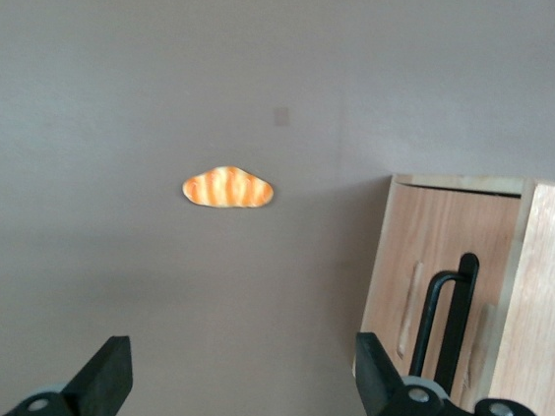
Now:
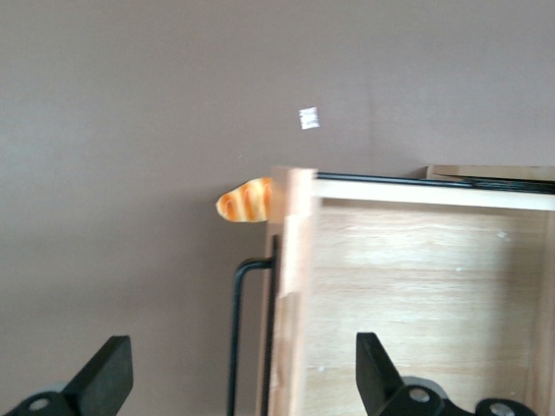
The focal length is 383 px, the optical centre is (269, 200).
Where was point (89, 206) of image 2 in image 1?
[69, 174]
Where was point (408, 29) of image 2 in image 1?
[386, 41]
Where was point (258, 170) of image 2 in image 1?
[226, 159]
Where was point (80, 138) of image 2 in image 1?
[68, 112]
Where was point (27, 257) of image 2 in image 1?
[8, 214]
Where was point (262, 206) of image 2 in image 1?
[224, 192]
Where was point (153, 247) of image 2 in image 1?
[122, 220]
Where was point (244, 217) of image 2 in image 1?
[206, 201]
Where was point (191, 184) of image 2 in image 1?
[163, 165]
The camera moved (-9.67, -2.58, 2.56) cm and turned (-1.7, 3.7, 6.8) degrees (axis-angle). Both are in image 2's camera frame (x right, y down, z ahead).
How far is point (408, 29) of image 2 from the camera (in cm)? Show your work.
Same point in image 1: (386, 41)
Lens distortion: small
With the camera's turn undone = (386, 41) rotated by (1.7, -3.7, -6.8) degrees = (341, 19)
Disparity in x = 341 - 408 = -67 px
Pixels from centre = 341 - 269 = 72 px
Depth = (focal length * move right - pixels from centre * move ahead) / disparity = (383 * (-9.67) - 72 * 2.56) / (-67) = (-3703.61 - 184.32) / (-67) = -3887.93 / (-67) = 58.0 cm
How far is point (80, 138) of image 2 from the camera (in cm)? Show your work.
Same point in image 1: (68, 112)
Lens distortion: small
With the camera's turn undone = (68, 112) rotated by (1.7, -3.7, -6.8) degrees = (24, 123)
Disparity in x = 24 - 80 = -56 px
Pixels from centre = 24 - 269 = -245 px
Depth = (focal length * move right - pixels from centre * move ahead) / disparity = (383 * (-9.67) - (-245) * 2.56) / (-56) = (-3703.61 - (-627.2)) / (-56) = -3076.41 / (-56) = 54.9 cm
